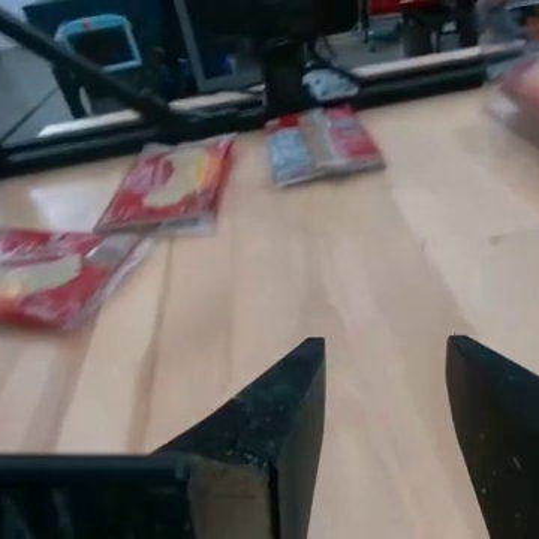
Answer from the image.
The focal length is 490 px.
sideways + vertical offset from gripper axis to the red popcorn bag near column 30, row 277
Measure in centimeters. Left by 23.5cm, then down by 7.1cm
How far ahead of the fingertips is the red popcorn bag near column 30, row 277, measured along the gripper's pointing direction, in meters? 0.230m
